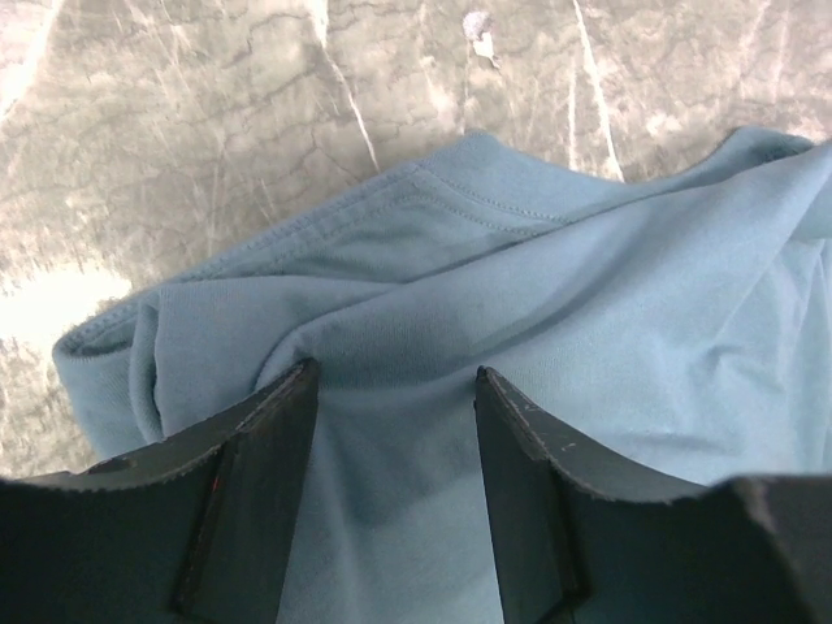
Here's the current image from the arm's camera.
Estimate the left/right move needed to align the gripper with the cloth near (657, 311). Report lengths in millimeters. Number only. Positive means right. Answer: 94
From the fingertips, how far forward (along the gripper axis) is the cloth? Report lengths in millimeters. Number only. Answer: 39
